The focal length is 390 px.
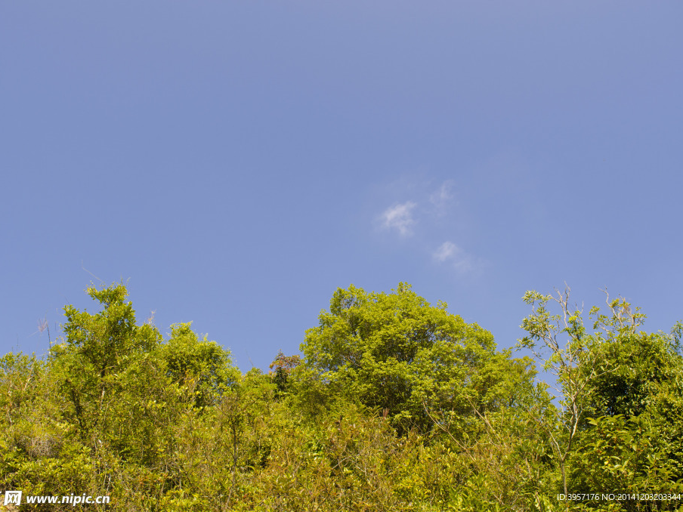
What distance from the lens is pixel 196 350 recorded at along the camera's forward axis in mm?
25547

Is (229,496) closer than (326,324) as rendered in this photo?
Yes

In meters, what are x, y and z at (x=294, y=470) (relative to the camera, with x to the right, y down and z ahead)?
(-0.95, 4.34, 7.75)

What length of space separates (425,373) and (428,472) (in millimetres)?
12716

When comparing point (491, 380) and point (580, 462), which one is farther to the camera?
point (491, 380)

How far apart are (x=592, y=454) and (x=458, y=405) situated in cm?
1341

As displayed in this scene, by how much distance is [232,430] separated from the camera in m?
8.81

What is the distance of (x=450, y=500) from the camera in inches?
340

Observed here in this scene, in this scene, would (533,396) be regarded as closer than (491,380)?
Yes

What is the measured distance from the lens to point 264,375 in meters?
33.5

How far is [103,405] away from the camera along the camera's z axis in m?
9.50

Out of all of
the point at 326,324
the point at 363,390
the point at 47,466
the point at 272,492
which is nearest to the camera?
the point at 272,492

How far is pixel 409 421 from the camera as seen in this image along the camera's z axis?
20899 mm

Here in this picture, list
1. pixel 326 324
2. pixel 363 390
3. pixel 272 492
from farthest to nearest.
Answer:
pixel 326 324
pixel 363 390
pixel 272 492

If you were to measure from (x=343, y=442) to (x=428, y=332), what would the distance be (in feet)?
52.5

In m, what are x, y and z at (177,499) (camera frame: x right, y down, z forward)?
(-3.24, 4.83, 7.57)

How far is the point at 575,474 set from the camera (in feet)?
28.8

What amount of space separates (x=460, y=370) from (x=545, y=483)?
13.1 metres

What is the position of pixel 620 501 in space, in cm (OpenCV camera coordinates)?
(503, 445, 702)

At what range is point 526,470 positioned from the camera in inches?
302

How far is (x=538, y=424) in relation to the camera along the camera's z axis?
25.2ft

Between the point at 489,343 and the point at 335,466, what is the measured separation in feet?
60.6

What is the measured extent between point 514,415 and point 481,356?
13.9 metres
